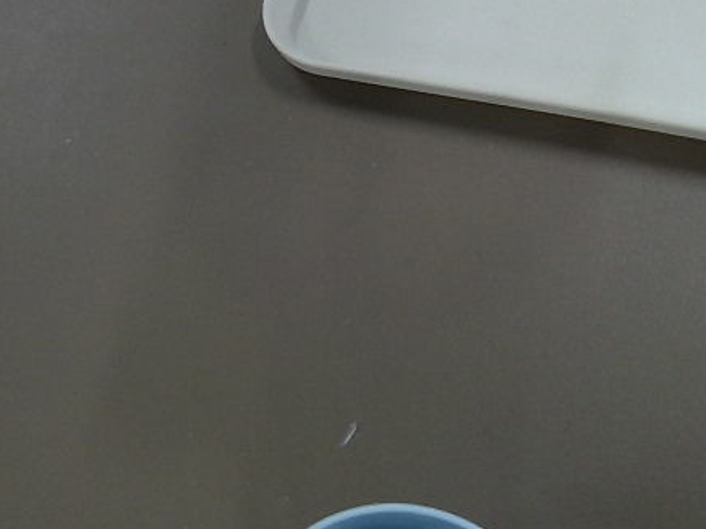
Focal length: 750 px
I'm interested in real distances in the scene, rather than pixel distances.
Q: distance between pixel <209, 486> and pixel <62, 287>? Straight line: 10.5 cm.
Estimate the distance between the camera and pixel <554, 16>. It's about 31.3 cm away.
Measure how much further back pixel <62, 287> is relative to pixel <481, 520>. Something like 5.3 cm.
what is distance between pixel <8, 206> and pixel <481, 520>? Around 23.4 cm, point to point.
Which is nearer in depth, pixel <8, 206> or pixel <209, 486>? Pixel <209, 486> sits closer.
